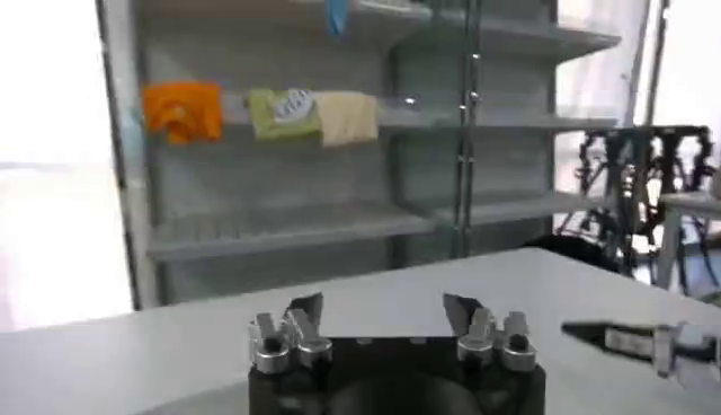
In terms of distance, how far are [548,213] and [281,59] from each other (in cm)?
124.5

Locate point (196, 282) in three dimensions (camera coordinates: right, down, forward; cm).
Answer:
(-61.3, 26.1, 137.4)

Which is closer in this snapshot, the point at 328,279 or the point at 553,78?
the point at 328,279

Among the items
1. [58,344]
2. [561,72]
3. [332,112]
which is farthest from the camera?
[561,72]

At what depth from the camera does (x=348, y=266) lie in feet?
5.251

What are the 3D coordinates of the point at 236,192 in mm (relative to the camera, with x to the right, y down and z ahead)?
(-474, -75, 1401)

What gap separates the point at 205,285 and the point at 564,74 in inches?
88.11

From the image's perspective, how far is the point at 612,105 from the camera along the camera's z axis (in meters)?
2.516

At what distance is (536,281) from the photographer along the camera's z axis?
0.613m

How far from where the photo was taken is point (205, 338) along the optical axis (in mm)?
438

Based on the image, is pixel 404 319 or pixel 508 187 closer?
pixel 404 319

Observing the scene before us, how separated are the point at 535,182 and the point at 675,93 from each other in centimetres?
202.2

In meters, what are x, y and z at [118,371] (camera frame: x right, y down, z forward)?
(-0.248, 0.162, 0.376)

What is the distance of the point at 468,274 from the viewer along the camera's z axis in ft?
2.105

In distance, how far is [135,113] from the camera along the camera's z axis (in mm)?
954

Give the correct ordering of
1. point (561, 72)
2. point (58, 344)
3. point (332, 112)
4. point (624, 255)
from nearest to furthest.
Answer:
point (58, 344)
point (332, 112)
point (624, 255)
point (561, 72)

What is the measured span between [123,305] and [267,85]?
3.475ft

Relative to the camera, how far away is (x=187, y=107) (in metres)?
0.945

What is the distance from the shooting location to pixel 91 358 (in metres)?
0.400

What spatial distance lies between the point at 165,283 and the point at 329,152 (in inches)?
30.87

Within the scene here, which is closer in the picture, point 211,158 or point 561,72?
point 211,158

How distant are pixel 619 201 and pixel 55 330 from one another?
7.525 feet

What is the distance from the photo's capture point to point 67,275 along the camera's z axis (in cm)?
142.6
